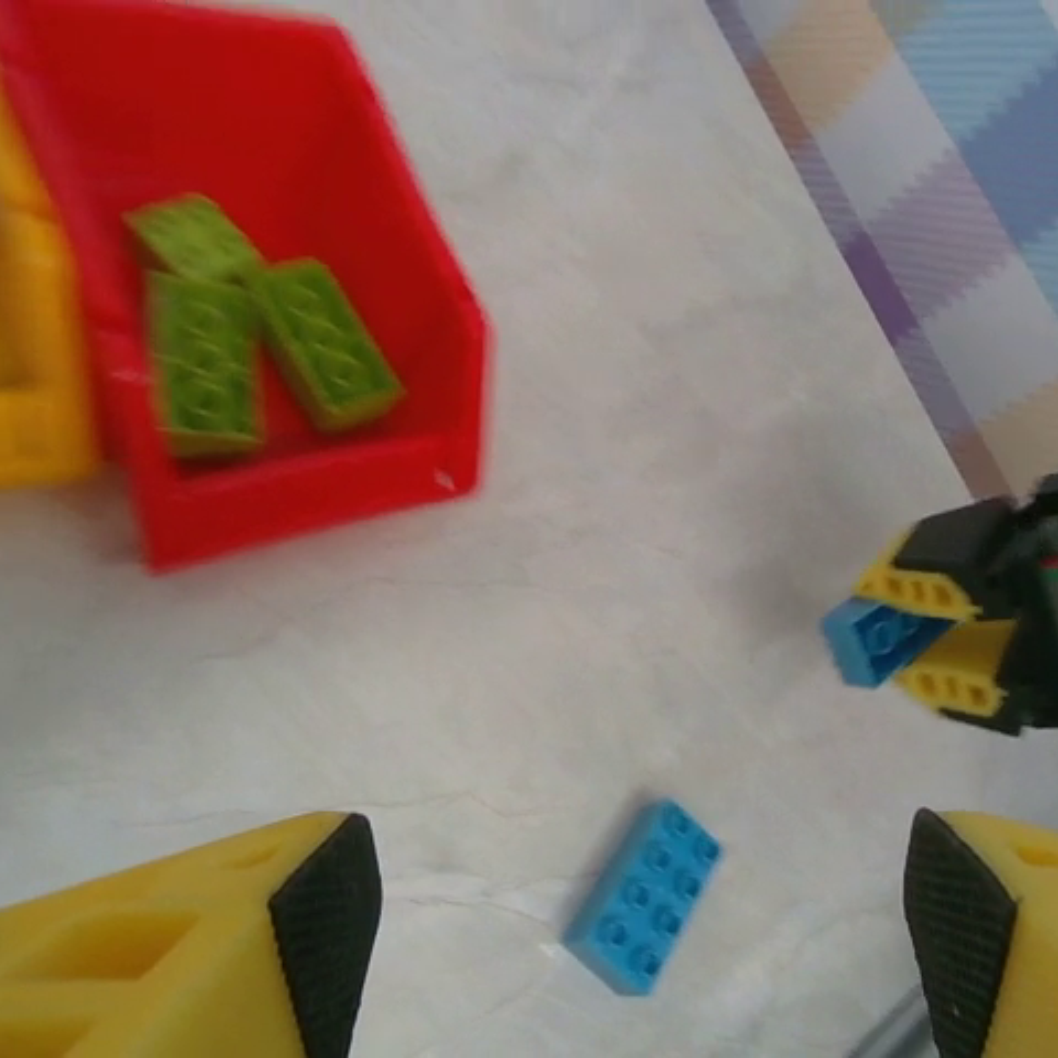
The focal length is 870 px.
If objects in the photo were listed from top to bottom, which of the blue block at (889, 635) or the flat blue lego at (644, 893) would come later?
the flat blue lego
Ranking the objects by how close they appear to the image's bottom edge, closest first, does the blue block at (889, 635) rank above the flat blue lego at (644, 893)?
no
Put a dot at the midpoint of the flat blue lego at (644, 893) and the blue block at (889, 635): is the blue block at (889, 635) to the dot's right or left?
right
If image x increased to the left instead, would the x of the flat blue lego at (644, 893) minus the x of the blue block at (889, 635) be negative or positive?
positive
